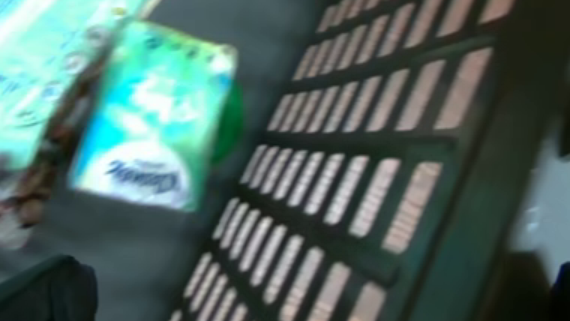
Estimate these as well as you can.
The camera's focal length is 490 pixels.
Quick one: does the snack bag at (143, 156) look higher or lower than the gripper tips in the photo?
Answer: Higher.
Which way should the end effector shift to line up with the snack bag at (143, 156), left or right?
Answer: left
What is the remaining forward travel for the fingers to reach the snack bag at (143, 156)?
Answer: 101 mm.
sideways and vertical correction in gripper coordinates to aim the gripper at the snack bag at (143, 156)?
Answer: 71 mm to the left, 33 mm down.
